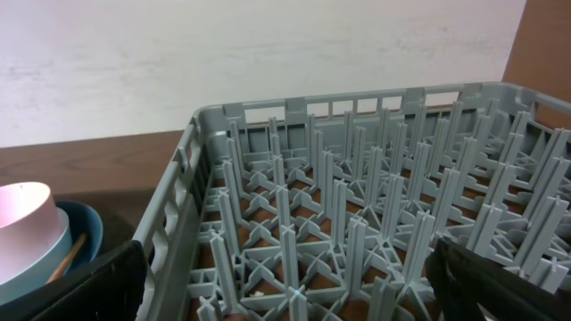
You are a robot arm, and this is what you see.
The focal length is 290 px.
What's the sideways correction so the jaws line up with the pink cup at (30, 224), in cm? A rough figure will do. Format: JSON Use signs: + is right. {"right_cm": -22}
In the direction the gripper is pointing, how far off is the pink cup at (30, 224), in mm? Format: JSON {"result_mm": 131}
